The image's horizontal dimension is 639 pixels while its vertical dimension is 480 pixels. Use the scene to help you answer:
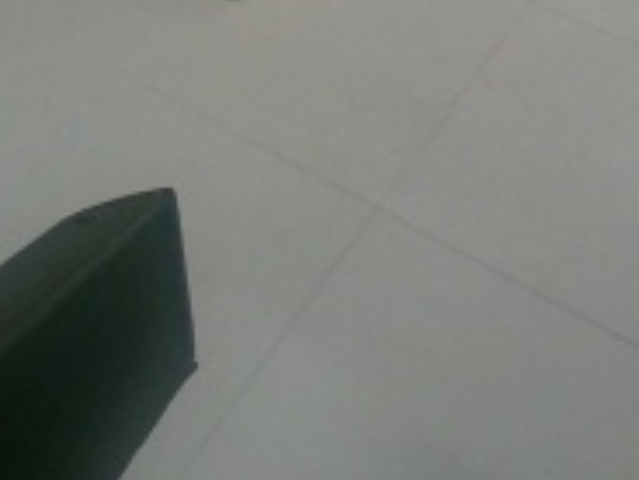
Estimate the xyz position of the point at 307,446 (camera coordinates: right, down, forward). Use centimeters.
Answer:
(-0.2, 5.1, 19.6)

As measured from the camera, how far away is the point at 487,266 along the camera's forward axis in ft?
0.671

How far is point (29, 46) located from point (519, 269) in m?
0.189

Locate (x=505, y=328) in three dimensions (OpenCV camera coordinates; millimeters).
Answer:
(49, 24, 196)

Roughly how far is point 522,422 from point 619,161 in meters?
0.081

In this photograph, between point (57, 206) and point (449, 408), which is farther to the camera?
point (57, 206)

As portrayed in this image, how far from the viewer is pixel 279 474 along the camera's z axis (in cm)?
19.5

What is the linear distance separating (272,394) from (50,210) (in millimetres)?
94

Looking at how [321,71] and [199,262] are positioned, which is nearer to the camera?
[199,262]

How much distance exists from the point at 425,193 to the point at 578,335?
0.061m

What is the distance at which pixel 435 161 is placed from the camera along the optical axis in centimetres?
22.3

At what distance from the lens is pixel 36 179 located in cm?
25.5

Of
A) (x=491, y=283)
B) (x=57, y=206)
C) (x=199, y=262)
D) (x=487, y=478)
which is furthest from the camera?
(x=57, y=206)

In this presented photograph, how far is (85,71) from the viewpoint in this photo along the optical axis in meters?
0.272

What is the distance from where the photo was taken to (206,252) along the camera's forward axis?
22.8 cm

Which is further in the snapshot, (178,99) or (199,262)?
(178,99)

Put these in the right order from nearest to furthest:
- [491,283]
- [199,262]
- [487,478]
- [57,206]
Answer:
1. [487,478]
2. [491,283]
3. [199,262]
4. [57,206]

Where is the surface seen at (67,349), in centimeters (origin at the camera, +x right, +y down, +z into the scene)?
(-2.2, 1.0, 7.6)

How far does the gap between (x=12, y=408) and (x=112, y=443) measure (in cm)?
1.6

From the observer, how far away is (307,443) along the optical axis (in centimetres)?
19.6

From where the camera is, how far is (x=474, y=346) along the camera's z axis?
0.642ft

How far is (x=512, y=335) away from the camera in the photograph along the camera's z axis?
0.194 metres

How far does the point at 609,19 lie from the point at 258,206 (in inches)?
5.05
